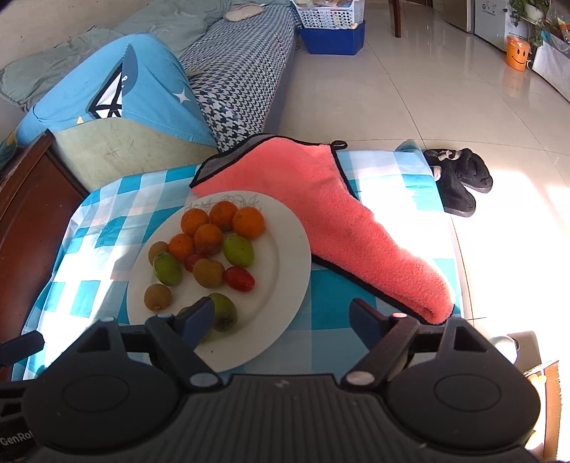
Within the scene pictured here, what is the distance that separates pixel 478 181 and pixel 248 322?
2.346 feet

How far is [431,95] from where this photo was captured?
91.7cm

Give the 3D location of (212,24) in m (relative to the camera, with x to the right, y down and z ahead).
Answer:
(-0.392, -1.223, 1.105)

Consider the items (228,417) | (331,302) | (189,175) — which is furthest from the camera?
(189,175)

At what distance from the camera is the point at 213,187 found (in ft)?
1.073

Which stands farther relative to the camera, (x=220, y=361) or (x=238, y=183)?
(x=238, y=183)

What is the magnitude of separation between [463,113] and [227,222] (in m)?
1.096

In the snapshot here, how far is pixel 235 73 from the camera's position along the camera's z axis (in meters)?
0.540

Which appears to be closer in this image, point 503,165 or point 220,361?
point 220,361

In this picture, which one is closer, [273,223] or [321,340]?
[321,340]

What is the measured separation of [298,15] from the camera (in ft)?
3.989

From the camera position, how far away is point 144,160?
15.42 inches

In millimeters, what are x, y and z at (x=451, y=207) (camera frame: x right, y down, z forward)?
(421, -78, 558)

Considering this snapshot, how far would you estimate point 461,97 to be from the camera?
88.4cm

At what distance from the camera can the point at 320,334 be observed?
8.14 inches

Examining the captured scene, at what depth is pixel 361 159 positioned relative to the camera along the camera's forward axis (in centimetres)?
31.0

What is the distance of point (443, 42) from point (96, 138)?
2325 millimetres

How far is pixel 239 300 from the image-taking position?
0.765ft

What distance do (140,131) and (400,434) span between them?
0.437 meters

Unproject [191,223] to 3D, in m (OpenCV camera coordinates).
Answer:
(-0.095, -0.017, 0.271)

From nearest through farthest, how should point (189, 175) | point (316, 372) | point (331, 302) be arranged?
point (316, 372) → point (331, 302) → point (189, 175)

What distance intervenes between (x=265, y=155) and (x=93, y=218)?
34.4cm

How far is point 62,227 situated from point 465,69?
193.9 centimetres
